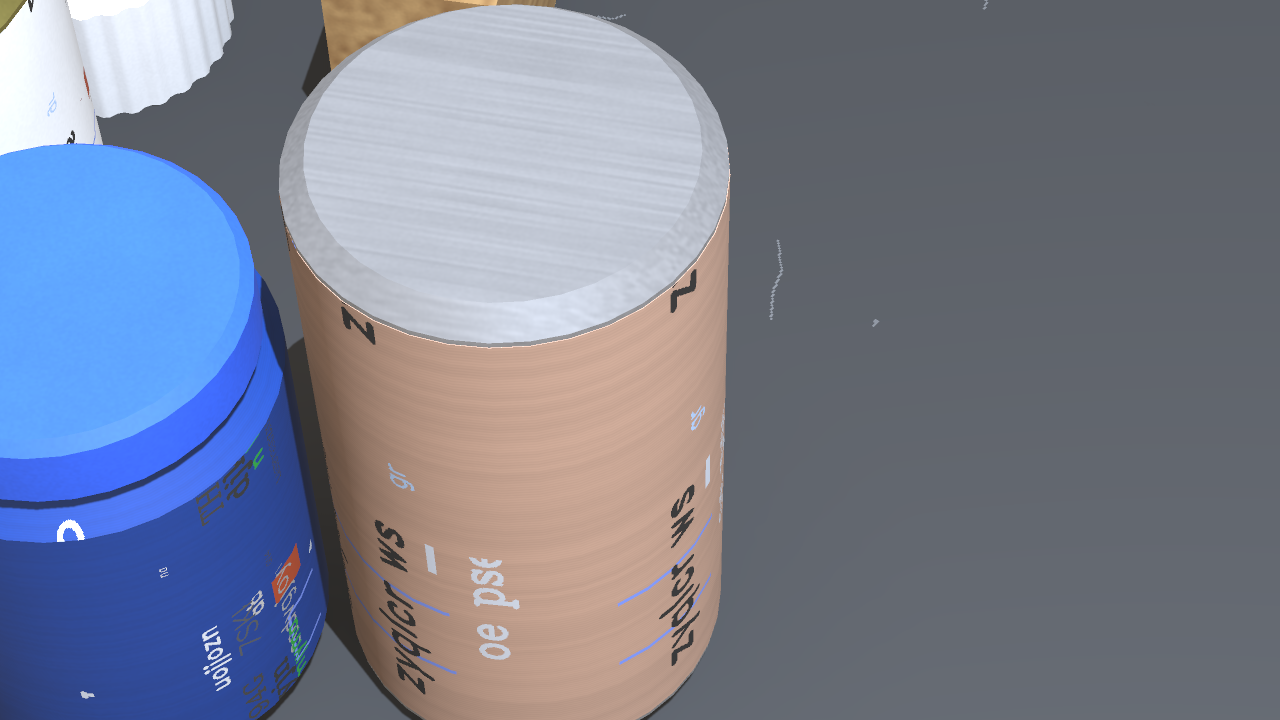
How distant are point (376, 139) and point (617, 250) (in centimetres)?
4.1

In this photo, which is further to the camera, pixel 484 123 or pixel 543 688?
pixel 543 688

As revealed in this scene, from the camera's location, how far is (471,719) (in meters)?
0.467

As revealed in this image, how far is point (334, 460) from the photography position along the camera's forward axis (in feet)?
1.423

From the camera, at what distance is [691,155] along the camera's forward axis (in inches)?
15.66

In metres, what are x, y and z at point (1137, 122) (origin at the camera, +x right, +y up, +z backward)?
(0.102, 0.049, -0.565)

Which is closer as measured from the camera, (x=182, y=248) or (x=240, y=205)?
(x=182, y=248)

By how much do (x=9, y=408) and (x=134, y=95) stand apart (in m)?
0.172

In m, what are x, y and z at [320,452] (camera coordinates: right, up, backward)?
(-0.060, -0.017, -0.516)

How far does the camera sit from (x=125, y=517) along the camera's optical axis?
416mm

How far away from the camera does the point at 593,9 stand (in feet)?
1.924

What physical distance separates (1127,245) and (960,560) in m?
0.084

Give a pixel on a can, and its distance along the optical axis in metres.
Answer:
[518,357], 0.385 metres

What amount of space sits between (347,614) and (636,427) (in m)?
0.107

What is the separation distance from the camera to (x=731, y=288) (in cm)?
53.9

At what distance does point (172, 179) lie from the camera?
1.418ft

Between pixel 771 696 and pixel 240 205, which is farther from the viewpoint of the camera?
pixel 240 205

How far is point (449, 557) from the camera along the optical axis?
42.8cm
